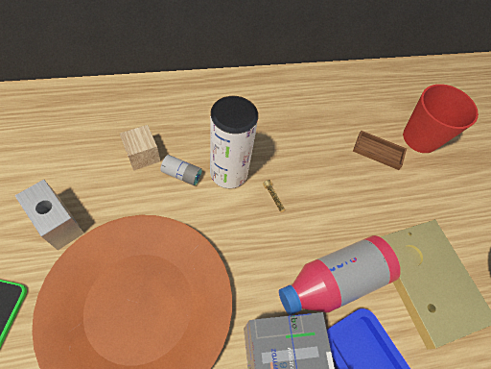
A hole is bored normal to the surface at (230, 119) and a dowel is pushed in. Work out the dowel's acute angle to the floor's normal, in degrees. Around 0°.
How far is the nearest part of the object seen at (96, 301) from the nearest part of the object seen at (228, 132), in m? Around 0.076 meters.
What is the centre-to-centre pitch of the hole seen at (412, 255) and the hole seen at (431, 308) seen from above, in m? Around 0.064 meters.
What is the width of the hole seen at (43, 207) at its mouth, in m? Around 0.018 meters.
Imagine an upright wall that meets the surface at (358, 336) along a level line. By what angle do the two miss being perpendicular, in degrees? Around 0°.
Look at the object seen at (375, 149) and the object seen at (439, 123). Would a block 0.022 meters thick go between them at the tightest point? No.
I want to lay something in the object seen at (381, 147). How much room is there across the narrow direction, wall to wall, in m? Around 0.031 meters.
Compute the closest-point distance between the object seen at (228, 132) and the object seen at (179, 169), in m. Around 0.011 meters.
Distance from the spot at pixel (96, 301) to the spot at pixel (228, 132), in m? Around 0.243 meters.
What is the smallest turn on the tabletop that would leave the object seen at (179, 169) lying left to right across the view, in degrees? Around 23°.
